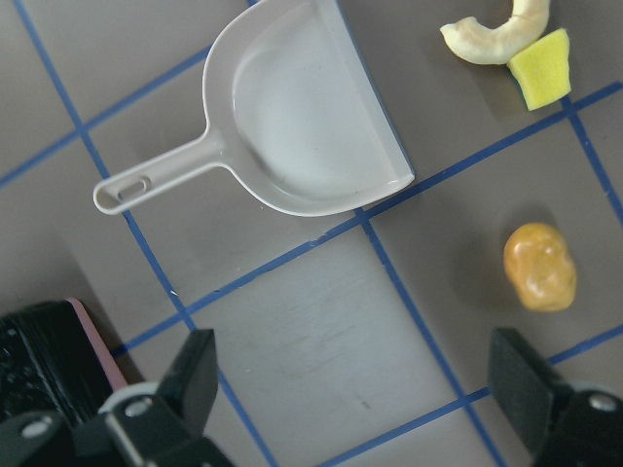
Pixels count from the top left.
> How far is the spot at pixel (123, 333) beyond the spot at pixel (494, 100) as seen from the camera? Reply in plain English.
The distance from the camera to the spot at pixel (123, 333) minus the distance to the spot at pixel (494, 100) comes out to 7.4 cm.
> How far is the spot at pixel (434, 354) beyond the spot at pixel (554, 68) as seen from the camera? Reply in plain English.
The distance from the camera to the spot at pixel (434, 354) minus the distance to the spot at pixel (554, 68) comes out to 7.5 cm.
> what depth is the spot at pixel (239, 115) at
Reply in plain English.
The photo places the spot at pixel (239, 115) at a depth of 49.5 cm.
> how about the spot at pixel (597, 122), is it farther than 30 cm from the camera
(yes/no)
yes
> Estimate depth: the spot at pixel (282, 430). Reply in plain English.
Along the camera's viewing axis, the spot at pixel (282, 430) is 53.5 cm out.
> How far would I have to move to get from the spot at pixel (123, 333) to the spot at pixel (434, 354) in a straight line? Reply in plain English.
The estimated distance from the spot at pixel (434, 354) to the spot at pixel (123, 333) is 36.4 cm.
